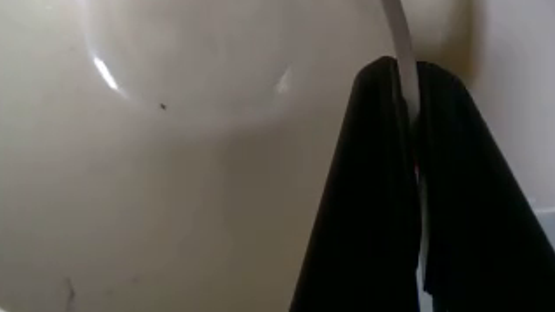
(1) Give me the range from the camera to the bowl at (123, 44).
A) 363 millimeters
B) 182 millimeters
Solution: B
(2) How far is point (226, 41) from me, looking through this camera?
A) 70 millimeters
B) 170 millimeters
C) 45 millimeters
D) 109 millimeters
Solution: B
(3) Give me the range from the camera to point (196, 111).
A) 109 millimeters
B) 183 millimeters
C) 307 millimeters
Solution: B
